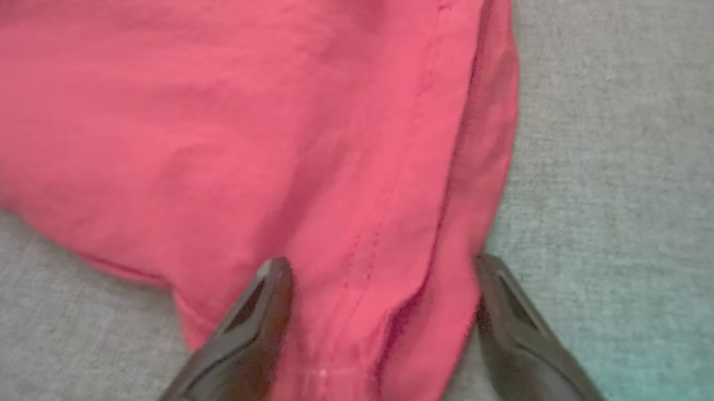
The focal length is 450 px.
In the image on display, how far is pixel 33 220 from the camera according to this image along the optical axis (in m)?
0.121

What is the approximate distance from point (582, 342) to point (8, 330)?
0.425 ft

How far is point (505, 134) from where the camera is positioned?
0.381 ft

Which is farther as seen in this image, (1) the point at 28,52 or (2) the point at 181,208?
(1) the point at 28,52

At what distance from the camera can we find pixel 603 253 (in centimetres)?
9.5

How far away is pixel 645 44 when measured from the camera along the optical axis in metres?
0.139

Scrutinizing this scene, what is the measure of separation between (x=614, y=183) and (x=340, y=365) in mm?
77

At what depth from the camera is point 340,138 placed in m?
0.122

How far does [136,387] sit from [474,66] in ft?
0.373

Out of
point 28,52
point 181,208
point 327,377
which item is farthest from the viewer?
point 28,52

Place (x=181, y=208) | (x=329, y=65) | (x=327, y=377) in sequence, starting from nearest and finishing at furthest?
1. (x=327, y=377)
2. (x=181, y=208)
3. (x=329, y=65)

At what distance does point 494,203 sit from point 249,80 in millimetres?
78

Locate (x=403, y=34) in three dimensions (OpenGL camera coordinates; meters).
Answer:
(0.014, 0.051, -0.142)

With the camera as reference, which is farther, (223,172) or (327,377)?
(223,172)

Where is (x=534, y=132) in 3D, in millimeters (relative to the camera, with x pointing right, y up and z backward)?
(47, 18, -120)

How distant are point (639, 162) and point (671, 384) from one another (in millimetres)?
54

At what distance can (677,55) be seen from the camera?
13.4cm

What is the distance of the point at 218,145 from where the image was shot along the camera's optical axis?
0.400 ft

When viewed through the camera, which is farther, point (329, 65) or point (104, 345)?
point (329, 65)

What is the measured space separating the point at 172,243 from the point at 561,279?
8.7 centimetres

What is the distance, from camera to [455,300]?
0.302ft

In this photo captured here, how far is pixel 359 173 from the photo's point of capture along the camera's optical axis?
0.115 meters

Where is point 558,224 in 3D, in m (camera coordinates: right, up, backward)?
(0.046, -0.005, -0.101)
